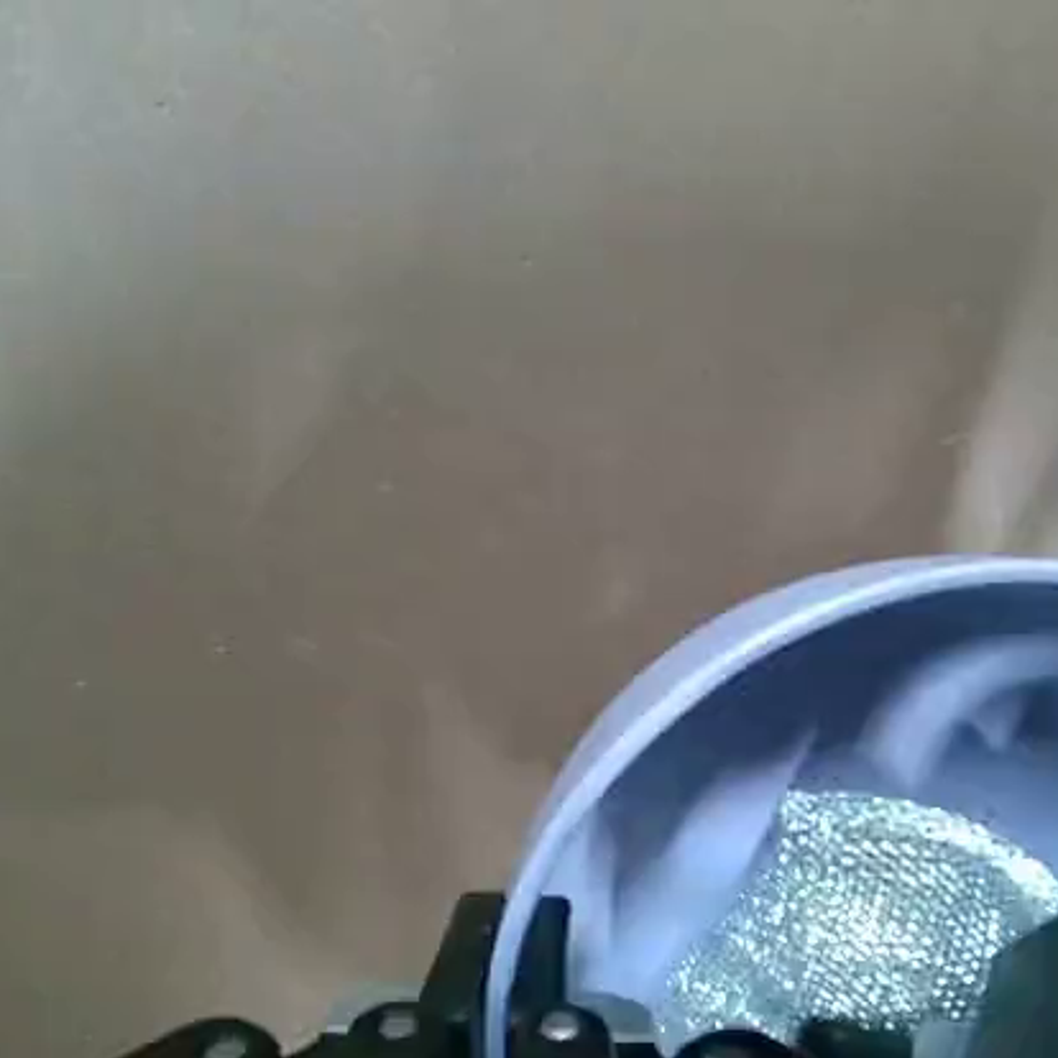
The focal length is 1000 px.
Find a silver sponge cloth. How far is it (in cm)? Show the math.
Position in the image: (870, 905)
Endpoints: (862, 1027), (867, 795)
Size in pixels = sqrt((867 - 862)**2 + (1027 - 795)**2) = 232 px
Real size ~ 4.2 cm
Distance = focal length * real size / size in pixels = 1000 * 4.2 / 232 = 18.1 cm
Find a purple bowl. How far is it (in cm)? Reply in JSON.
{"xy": [946, 642], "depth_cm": 15.2}
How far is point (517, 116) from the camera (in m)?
0.15
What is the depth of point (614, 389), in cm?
17.0
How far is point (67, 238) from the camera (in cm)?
15.1
